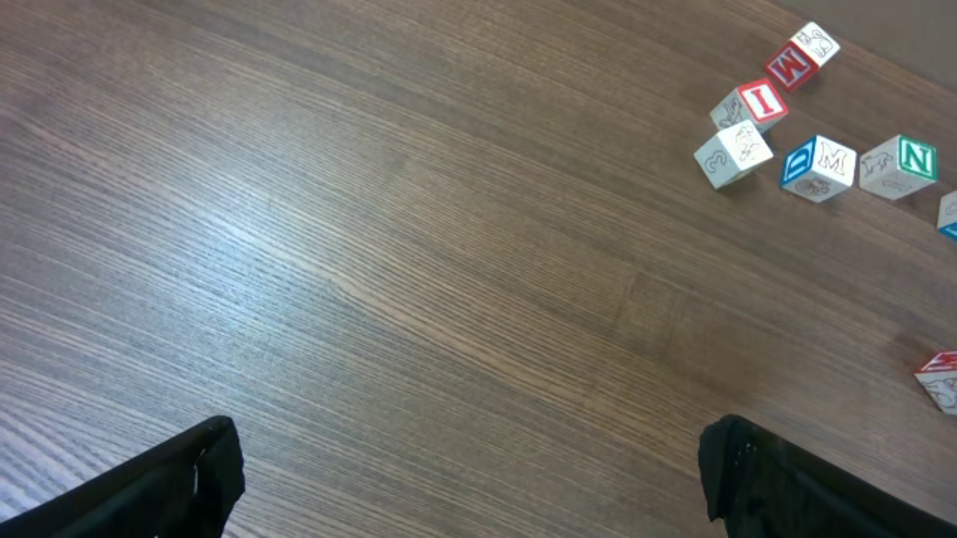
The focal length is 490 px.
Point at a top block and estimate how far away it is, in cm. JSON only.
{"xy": [812, 47], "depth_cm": 35.4}
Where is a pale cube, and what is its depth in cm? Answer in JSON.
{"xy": [736, 150], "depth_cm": 31.6}
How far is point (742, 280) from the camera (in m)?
0.321
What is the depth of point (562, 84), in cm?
34.7
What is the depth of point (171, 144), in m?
0.290
